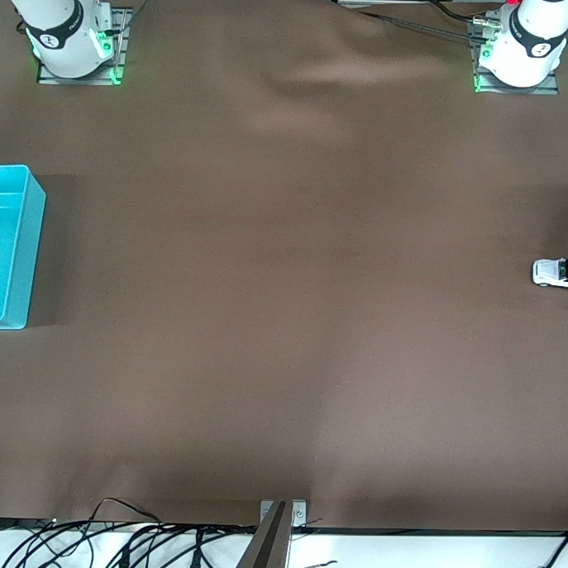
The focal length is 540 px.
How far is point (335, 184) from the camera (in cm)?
116.2
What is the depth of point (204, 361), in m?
1.045
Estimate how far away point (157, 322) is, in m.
1.067
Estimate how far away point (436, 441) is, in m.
0.998
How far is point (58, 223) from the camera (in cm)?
113.8
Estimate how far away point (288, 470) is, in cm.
98.1
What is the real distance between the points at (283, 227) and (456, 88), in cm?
52.5
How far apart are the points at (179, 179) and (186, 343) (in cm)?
36.1
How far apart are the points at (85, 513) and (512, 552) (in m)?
0.752
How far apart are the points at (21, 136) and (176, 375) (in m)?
0.654
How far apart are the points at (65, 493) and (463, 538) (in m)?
0.712
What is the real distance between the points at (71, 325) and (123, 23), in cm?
73.6
